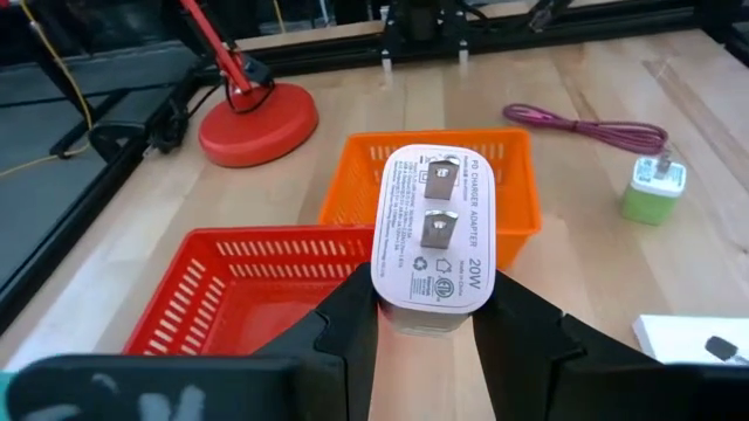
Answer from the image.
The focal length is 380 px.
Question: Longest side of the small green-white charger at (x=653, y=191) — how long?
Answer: In the real world, the longest dimension of the small green-white charger at (x=653, y=191) is about 2.3 inches.

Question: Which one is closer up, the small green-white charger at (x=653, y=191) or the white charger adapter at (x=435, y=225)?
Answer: Of the small green-white charger at (x=653, y=191) and the white charger adapter at (x=435, y=225), the lower depth value goes to the white charger adapter.

